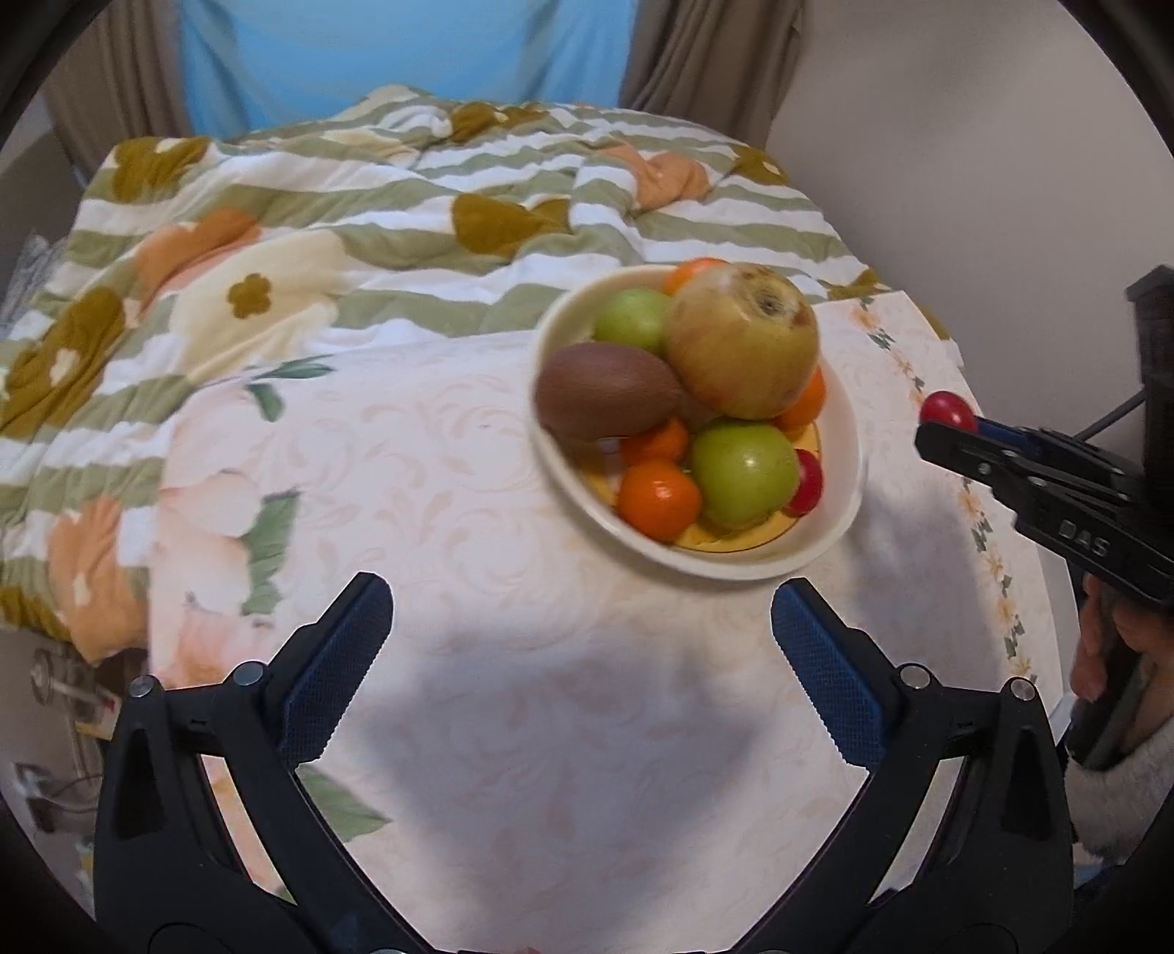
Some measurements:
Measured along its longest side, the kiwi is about 6.3 centimeters.
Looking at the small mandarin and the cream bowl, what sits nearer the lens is the small mandarin.
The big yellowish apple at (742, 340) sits 16.6 centimeters from the camera.
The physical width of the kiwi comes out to 4.0 centimeters.
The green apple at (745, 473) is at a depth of 18.9 centimeters.
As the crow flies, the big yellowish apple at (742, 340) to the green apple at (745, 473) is 5.8 centimeters.
